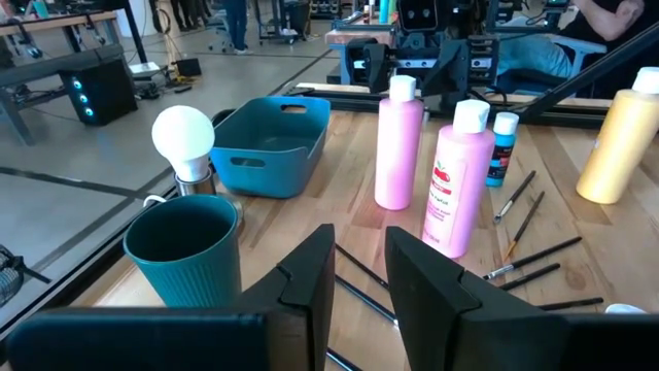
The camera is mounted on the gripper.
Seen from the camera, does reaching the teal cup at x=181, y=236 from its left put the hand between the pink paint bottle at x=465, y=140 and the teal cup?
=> no
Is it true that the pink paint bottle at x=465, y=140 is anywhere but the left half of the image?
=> yes
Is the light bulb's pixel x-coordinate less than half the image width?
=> yes
